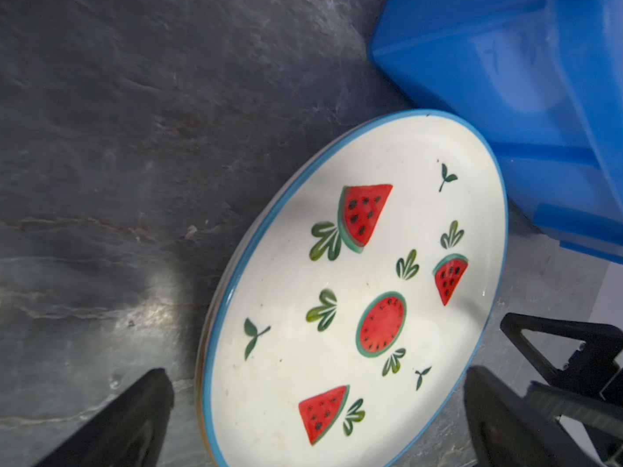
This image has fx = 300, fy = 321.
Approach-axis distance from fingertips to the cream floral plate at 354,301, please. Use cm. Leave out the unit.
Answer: 6.3
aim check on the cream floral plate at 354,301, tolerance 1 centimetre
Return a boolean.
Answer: False
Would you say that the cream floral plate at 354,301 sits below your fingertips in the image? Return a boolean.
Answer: False
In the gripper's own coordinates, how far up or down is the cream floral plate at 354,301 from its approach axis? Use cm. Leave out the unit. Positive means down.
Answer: 2.2
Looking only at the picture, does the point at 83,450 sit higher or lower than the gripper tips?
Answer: Lower
